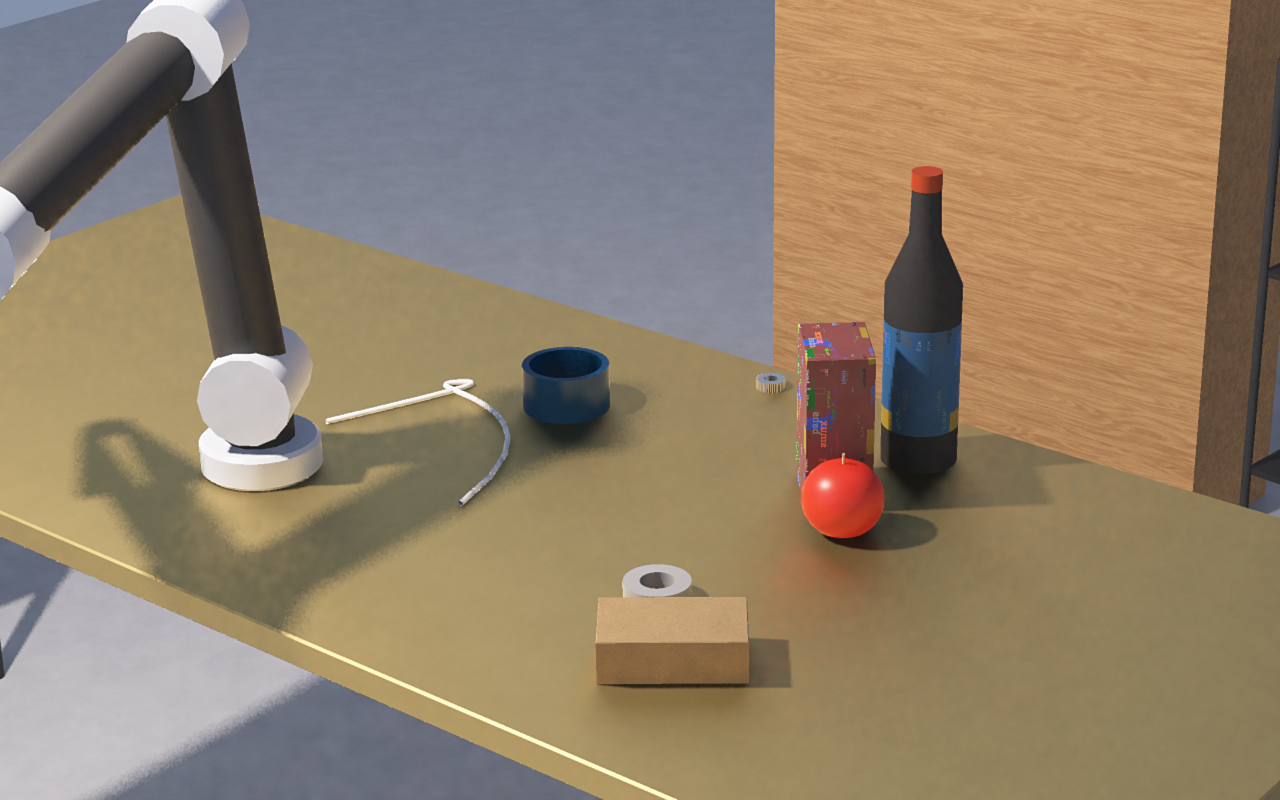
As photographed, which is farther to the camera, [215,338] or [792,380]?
[792,380]

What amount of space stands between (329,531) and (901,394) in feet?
1.864

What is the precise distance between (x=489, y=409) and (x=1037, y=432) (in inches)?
77.21

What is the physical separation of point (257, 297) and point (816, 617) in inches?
24.87

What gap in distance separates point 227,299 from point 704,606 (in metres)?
0.586

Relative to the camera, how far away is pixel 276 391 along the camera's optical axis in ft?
8.393

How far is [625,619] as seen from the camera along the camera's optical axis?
2264 mm

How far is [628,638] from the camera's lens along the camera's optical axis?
2.234 meters

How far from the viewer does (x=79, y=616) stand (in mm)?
4273

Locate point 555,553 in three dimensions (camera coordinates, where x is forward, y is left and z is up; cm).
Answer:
(246.8, 7.9, -14.3)

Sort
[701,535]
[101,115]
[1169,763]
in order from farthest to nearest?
[701,535] → [101,115] → [1169,763]

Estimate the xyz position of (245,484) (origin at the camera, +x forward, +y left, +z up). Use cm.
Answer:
(259.1, 38.5, -8.3)

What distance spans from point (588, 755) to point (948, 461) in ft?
2.070

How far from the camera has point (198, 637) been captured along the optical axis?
4203 millimetres

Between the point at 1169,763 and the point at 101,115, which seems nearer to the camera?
the point at 1169,763

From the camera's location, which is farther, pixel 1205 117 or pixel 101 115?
pixel 1205 117

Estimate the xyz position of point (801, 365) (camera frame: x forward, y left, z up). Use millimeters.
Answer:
(2527, -154, 33)

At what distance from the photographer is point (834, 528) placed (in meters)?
2.458

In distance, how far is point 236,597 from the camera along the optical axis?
2.397m

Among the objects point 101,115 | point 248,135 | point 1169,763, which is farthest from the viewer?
point 248,135

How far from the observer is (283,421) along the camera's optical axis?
2571 millimetres

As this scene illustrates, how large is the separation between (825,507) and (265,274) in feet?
1.917

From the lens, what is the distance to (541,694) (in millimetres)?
2232
